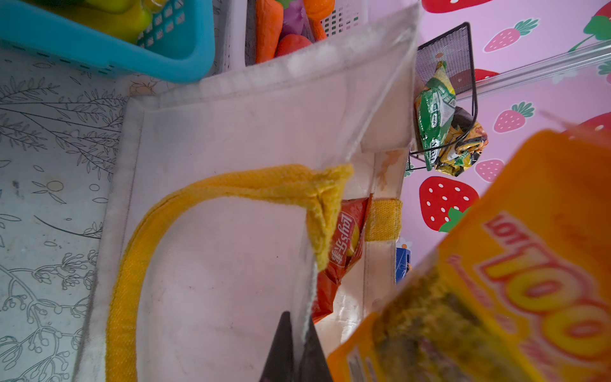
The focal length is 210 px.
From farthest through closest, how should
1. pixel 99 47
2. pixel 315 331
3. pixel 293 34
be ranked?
pixel 293 34
pixel 99 47
pixel 315 331

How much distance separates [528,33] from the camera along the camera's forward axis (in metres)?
0.52

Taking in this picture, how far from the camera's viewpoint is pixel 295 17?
30.0 centimetres

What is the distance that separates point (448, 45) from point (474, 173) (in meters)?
0.50

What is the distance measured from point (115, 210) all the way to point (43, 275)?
61mm

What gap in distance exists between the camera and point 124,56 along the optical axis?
4.76 inches

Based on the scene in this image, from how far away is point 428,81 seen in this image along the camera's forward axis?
39.2 centimetres

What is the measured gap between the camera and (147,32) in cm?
17.2

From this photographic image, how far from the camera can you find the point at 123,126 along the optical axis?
201 millimetres

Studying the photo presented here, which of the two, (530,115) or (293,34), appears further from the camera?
(530,115)

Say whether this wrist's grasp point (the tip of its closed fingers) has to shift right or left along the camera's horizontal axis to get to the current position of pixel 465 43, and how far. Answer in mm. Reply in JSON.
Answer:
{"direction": "right", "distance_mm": 258}

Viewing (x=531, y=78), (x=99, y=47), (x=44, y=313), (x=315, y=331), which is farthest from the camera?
(x=531, y=78)

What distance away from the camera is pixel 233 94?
0.491ft

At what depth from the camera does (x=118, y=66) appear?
122 mm

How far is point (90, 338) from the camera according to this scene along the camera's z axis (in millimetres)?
178

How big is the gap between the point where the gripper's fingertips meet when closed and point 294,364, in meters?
0.03

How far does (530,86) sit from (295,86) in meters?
0.90

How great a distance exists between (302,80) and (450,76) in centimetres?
41.8

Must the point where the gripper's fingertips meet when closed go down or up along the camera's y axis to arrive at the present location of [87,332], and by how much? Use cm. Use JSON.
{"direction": "down", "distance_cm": 5.1}

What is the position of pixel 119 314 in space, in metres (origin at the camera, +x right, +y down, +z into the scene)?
(-0.149, 0.089, 0.179)

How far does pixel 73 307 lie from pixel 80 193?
0.09m

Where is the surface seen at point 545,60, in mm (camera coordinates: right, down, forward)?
(687, -361, 590)

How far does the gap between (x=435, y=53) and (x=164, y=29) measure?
0.41 metres

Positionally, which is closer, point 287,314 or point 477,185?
point 287,314

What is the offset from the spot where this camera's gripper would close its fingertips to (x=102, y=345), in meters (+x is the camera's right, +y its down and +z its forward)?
(-0.166, 0.066, 0.089)

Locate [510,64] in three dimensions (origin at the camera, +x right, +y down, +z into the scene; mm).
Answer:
(618, -367, 616)
